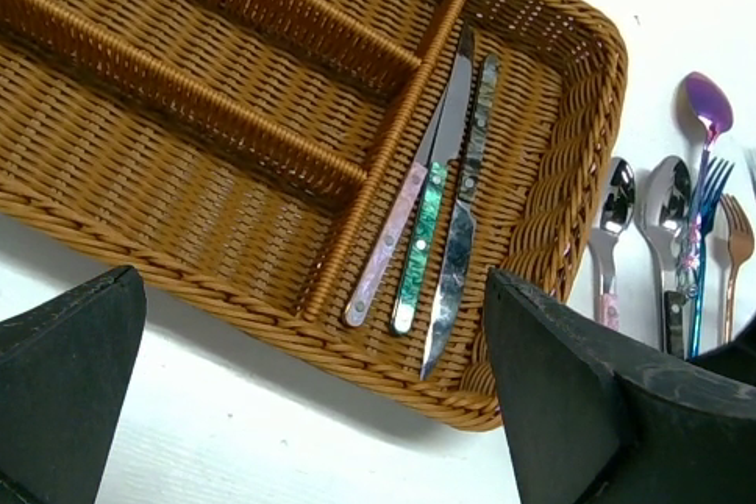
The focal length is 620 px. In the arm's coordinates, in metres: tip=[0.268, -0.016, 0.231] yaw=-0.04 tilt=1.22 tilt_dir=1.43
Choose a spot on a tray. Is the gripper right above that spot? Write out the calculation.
Tray: pixel (169, 46)
Spot straight below the gripper: (221, 357)
Offset right in the image ≈ -0.047 m
Offset up in the image ≈ 0.191 m
Image right, in the arm's axes = (cos(yaw), sin(yaw)) = (cos(-0.04), sin(-0.04)) = (0.999, -0.040)
Image up, in the arm's axes = (-sin(yaw), cos(yaw)) = (0.040, 0.999)
Move = offset right · image right + offset up · image up = -0.047 · (0.999, -0.040) + 0.191 · (0.040, 0.999) = (-0.039, 0.193) m
Goal = tip + move = (0.268, -0.016) + (-0.039, 0.193) = (0.229, 0.177) m
Length of the move = √((-0.039)² + 0.193²) = 0.197 m
Lined up (within 0.02 m)? 0.197 ≥ 0.02, so no
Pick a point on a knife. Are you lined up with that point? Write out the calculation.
Knife: pixel (447, 298)
Spot straight below the gripper: (221, 357)
Offset right in the image ≈ 0.136 m
Offset up in the image ≈ 0.038 m
Image right, in the arm's axes = (cos(yaw), sin(yaw)) = (cos(-0.04), sin(-0.04)) = (0.999, -0.040)
Image up, in the arm's axes = (-sin(yaw), cos(yaw)) = (0.040, 0.999)
Move = offset right · image right + offset up · image up = 0.136 · (0.999, -0.040) + 0.038 · (0.040, 0.999) = (0.137, 0.033) m
Goal = tip + move = (0.268, -0.016) + (0.137, 0.033) = (0.405, 0.017) m
Length of the move = √(0.137² + 0.033²) = 0.141 m
Lined up (within 0.02 m)? 0.141 ≥ 0.02, so no
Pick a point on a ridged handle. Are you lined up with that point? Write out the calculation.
Ridged handle: pixel (356, 308)
Spot straight below the gripper: (221, 357)
Offset right in the image ≈ 0.076 m
Offset up in the image ≈ 0.029 m
Image right, in the arm's axes = (cos(yaw), sin(yaw)) = (cos(-0.04), sin(-0.04)) = (0.999, -0.040)
Image up, in the arm's axes = (-sin(yaw), cos(yaw)) = (0.040, 0.999)
Move = offset right · image right + offset up · image up = 0.076 · (0.999, -0.040) + 0.029 · (0.040, 0.999) = (0.077, 0.026) m
Goal = tip + move = (0.268, -0.016) + (0.077, 0.026) = (0.345, 0.010) m
Length of the move = √(0.077² + 0.026²) = 0.081 m
Lined up (within 0.02 m)? 0.081 ≥ 0.02, so no
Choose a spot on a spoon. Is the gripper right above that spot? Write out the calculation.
Spoon: pixel (663, 217)
Spot straight below the gripper: (221, 357)
Offset right in the image ≈ 0.304 m
Offset up in the image ≈ 0.104 m
Image right, in the arm's axes = (cos(yaw), sin(yaw)) = (cos(-0.04), sin(-0.04)) = (0.999, -0.040)
Image up, in the arm's axes = (-sin(yaw), cos(yaw)) = (0.040, 0.999)
Move = offset right · image right + offset up · image up = 0.304 · (0.999, -0.040) + 0.104 · (0.040, 0.999) = (0.308, 0.092) m
Goal = tip + move = (0.268, -0.016) + (0.308, 0.092) = (0.576, 0.076) m
Length of the move = √(0.308² + 0.092²) = 0.321 m
Lined up (within 0.02 m)? 0.321 ≥ 0.02, so no
